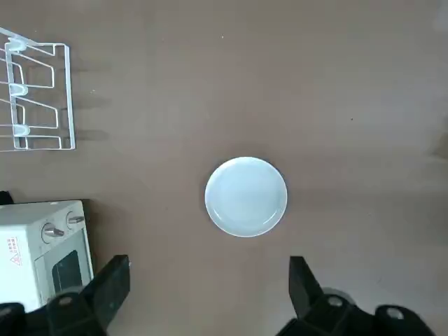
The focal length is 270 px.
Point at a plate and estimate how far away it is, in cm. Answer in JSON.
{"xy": [246, 194], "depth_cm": 62.0}
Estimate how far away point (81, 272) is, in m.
0.595
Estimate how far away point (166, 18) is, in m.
0.577
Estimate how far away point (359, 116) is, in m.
0.597
